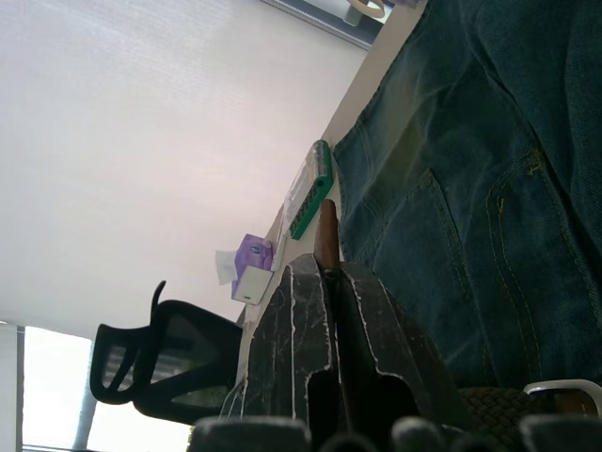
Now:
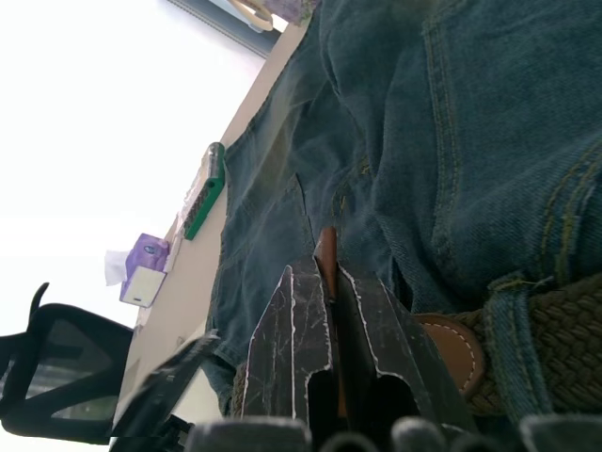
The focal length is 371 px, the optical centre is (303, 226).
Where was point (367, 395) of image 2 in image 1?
on the gripper
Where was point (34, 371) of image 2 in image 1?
[156, 360]
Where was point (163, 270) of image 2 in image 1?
[270, 269]
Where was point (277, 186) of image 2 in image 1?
[406, 183]
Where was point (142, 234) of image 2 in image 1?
[247, 235]
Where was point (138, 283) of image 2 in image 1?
[248, 282]
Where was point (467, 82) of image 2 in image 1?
out of view
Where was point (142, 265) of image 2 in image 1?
[251, 264]
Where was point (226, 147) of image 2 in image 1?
[332, 143]
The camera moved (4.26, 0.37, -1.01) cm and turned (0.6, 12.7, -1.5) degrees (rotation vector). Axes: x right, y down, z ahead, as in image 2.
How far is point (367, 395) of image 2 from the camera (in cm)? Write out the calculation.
Match in image 1: it moves with the camera, so can't triangulate
Depth ≈ 6.0 cm
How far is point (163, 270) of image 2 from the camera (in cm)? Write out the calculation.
Match in image 1: (270, 269)
Lens distortion: small
Corrected for the turn = (270, 269) rotated by (-0.6, -12.7, 1.5) degrees = (183, 273)
Parallax in x = 183 − 163 = 20 px
Pixels from centre = 183 − 303 = -120 px
Depth = (focal length × move right − pixels from centre × move ahead) ÷ parallax = (371 × 4.26 − (-120) × (-1.01)) ÷ 20 = (1580.46 − 121.2) ÷ 20 = 1459.26 ÷ 20 = 73.0 cm
